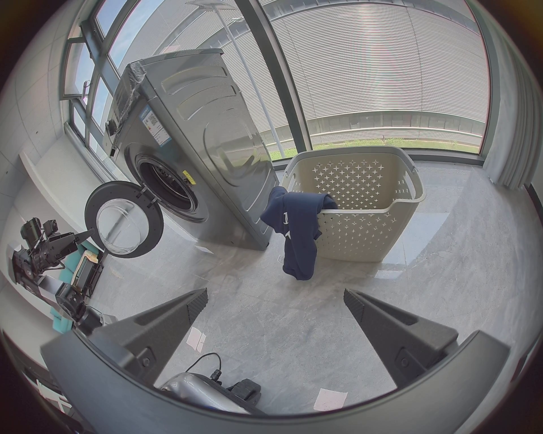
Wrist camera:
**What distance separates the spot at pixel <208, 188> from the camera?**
About 41.2 centimetres from the camera.

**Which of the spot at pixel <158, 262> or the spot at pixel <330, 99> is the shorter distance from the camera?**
The spot at pixel <330, 99>, I think.

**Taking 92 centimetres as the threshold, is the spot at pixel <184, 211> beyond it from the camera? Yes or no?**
no

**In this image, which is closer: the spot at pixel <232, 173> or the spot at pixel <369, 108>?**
The spot at pixel <232, 173> is closer.

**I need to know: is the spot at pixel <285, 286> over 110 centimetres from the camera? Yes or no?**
no

